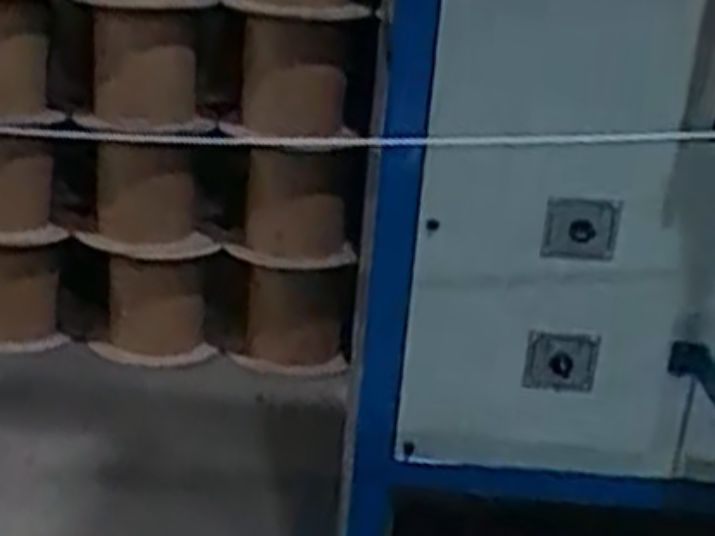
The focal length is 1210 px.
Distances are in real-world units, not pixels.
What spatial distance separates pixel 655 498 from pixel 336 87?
1.001 meters

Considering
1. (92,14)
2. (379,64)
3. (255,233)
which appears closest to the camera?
(379,64)

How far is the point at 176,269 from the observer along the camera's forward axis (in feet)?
9.351

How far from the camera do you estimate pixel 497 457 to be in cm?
166.4

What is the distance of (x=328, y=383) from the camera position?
279.6cm

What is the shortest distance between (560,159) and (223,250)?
4.879ft

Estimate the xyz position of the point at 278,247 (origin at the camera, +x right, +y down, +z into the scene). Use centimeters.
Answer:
(-18.0, -4.7, 273.0)

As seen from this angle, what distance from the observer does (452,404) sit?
1669 mm

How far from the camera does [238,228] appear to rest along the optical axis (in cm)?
276.2

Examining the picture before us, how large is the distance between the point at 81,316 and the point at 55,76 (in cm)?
64.7

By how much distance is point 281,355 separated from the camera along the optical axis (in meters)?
2.829

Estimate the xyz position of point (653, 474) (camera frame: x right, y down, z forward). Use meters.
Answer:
(0.399, 0.280, 1.659)

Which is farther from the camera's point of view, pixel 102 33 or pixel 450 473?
pixel 102 33

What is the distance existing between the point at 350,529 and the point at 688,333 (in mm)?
563

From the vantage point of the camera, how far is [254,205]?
107.97 inches

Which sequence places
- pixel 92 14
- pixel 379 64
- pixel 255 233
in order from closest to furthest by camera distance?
pixel 379 64, pixel 92 14, pixel 255 233

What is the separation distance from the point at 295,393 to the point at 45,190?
0.753 m

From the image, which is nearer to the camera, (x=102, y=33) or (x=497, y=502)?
(x=497, y=502)

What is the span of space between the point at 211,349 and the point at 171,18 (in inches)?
35.90

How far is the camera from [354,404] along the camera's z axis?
1.696m

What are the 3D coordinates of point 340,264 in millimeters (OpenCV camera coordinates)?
(-39, -7, 2665)

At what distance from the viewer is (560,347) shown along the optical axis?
5.301ft

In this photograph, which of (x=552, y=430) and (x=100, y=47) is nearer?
(x=552, y=430)
